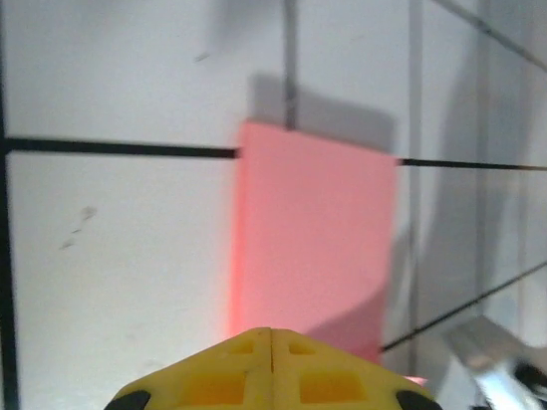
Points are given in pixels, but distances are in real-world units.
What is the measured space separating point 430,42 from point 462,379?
231 mm

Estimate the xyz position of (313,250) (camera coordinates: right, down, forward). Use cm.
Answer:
(1.7, 1.9, 17.0)

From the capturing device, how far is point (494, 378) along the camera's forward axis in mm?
165

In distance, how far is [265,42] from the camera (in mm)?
148

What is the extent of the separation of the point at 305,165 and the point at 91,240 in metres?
0.090

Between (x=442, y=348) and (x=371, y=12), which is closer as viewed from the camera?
(x=371, y=12)

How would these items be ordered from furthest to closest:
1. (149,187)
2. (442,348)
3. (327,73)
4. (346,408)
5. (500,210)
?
(500,210)
(442,348)
(327,73)
(149,187)
(346,408)

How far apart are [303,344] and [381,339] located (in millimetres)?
143

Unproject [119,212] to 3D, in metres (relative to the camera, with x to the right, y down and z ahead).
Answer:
(-0.045, 0.002, 0.112)

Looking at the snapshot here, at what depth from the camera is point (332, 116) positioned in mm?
175

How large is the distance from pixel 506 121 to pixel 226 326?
0.302m

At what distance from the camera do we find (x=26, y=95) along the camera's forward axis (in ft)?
0.312

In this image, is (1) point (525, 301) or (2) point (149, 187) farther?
(1) point (525, 301)

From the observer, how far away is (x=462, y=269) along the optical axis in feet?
0.908

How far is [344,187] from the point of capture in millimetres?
183

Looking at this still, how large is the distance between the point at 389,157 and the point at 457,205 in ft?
0.302

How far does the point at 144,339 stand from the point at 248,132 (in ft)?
0.256

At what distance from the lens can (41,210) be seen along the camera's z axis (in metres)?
0.098

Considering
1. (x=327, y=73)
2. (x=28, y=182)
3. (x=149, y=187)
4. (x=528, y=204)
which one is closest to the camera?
(x=28, y=182)

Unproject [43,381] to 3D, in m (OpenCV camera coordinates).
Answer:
(-0.060, 0.046, 0.100)

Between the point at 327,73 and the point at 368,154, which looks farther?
the point at 368,154

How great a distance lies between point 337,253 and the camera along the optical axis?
181 millimetres

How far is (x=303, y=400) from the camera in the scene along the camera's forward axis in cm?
6.4
